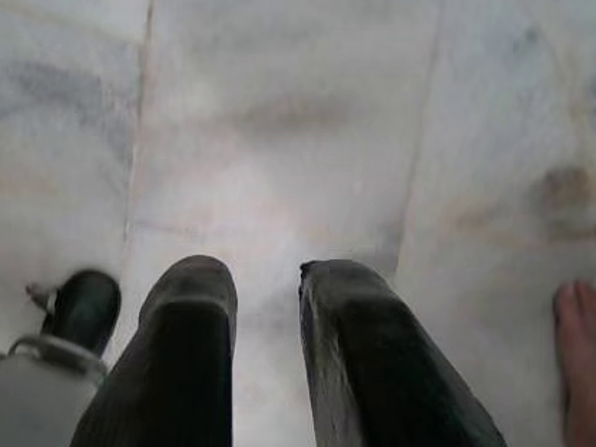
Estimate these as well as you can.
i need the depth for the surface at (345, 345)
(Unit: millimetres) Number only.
69
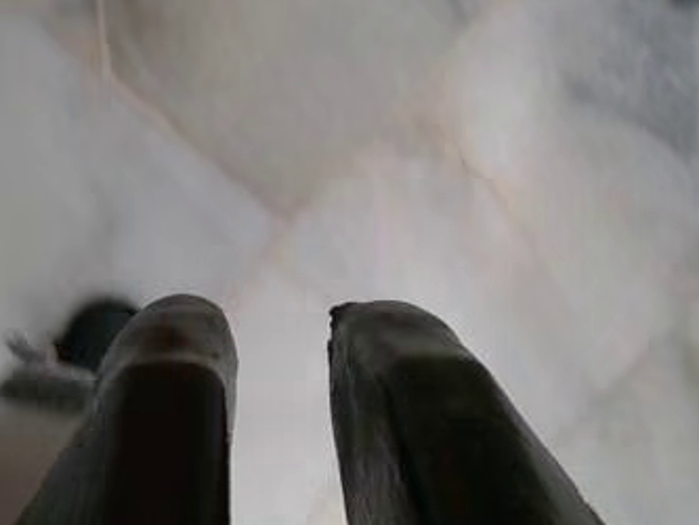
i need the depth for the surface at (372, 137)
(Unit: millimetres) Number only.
644
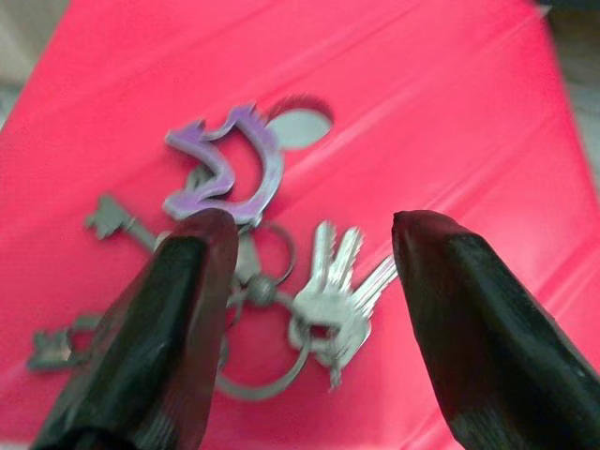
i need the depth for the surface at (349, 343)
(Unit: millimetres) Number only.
117
